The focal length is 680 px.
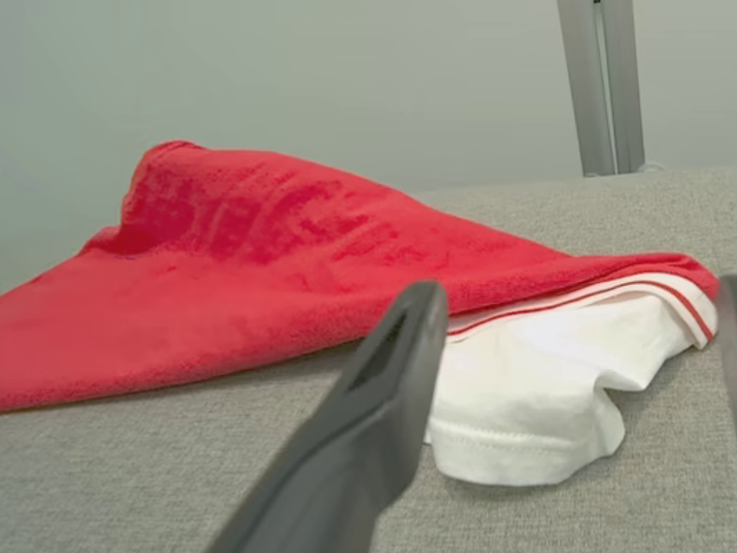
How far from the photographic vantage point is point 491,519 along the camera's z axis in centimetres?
23.2

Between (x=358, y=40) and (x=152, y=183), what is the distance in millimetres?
407

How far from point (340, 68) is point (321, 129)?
0.081 m

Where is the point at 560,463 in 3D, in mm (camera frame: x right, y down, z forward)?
(64, 64, 228)

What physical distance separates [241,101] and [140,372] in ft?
1.857

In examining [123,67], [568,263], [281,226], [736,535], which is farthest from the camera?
[123,67]

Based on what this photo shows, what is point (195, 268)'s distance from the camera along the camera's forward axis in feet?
1.366

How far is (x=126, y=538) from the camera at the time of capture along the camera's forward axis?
28.3cm

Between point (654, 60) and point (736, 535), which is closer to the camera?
point (736, 535)

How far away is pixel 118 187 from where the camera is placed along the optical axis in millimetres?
988

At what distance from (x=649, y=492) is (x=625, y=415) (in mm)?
36

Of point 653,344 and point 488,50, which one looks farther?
point 488,50

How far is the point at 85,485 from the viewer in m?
0.315

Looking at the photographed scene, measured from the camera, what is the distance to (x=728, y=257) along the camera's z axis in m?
0.311

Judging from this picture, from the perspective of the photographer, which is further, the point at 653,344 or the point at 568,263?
the point at 568,263

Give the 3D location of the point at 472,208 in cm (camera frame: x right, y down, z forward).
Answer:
(6.7, -4.5, 45.1)

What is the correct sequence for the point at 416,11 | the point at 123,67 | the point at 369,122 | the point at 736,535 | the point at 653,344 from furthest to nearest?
the point at 123,67, the point at 369,122, the point at 416,11, the point at 653,344, the point at 736,535

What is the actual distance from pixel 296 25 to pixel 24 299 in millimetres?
442

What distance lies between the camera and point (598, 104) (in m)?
0.703

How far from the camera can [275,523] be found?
0.072 metres

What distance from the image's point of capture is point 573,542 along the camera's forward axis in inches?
8.44

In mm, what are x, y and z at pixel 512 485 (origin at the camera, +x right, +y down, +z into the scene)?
(48, 71, 230)

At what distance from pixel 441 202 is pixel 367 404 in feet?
1.313
